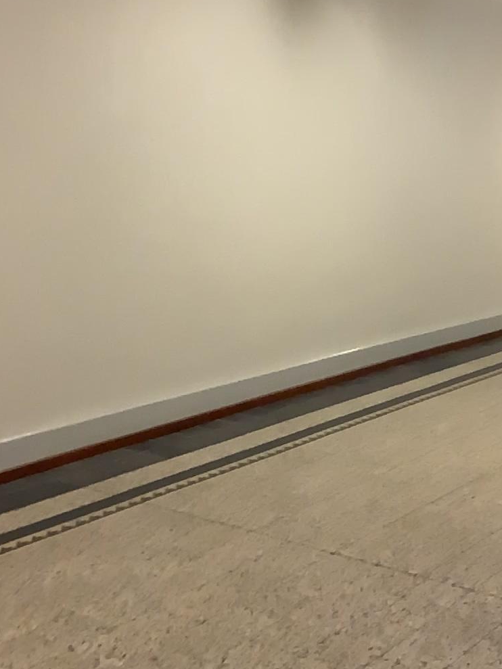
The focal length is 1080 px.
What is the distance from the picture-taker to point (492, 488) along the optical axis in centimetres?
507

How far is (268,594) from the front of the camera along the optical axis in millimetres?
3920

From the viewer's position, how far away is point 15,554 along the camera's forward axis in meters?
4.29

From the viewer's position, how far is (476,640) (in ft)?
11.8

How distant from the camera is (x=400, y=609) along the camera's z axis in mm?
3802

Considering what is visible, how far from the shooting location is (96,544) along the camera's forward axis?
439cm

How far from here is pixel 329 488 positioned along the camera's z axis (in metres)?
5.10
